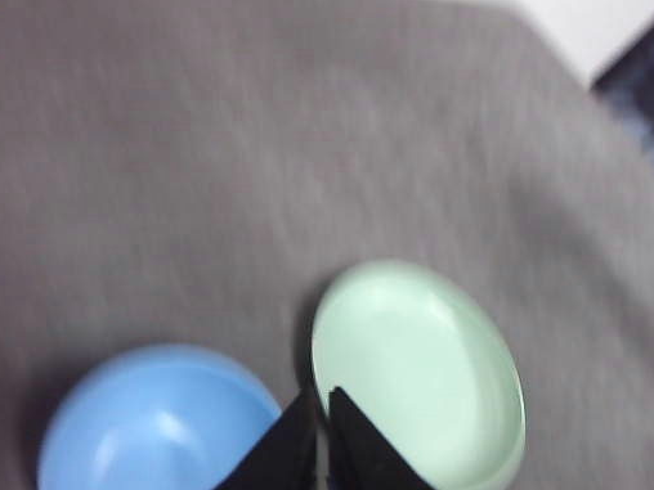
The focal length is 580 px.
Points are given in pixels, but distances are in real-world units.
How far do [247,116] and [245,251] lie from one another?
161mm

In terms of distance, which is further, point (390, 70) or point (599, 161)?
point (599, 161)

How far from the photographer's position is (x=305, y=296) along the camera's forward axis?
48.7cm

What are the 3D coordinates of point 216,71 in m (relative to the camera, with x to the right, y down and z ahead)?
(-0.110, -0.173, 0.591)

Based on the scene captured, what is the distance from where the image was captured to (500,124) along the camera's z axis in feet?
2.655

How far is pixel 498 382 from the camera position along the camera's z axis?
527 mm

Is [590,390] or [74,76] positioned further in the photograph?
[590,390]

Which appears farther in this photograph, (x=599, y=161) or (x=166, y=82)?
(x=599, y=161)

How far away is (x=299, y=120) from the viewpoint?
610 millimetres

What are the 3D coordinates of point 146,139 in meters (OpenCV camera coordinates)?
(-0.154, -0.090, 0.500)

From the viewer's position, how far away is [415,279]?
53.2cm

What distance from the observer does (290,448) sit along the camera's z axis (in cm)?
9.4

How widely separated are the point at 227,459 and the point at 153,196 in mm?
218

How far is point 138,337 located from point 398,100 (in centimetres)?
45.5

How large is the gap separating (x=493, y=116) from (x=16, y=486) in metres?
0.707

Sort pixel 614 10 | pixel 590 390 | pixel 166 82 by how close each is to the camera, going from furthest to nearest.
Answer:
pixel 614 10
pixel 590 390
pixel 166 82

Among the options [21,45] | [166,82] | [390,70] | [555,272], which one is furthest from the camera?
[390,70]

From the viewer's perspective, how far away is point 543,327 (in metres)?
0.610

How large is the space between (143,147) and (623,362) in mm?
541

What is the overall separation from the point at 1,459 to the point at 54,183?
0.201 meters

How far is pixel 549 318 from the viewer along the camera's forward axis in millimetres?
622

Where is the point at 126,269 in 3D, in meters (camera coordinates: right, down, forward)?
(-0.146, 0.018, 0.425)

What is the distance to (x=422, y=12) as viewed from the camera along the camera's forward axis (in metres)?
0.890
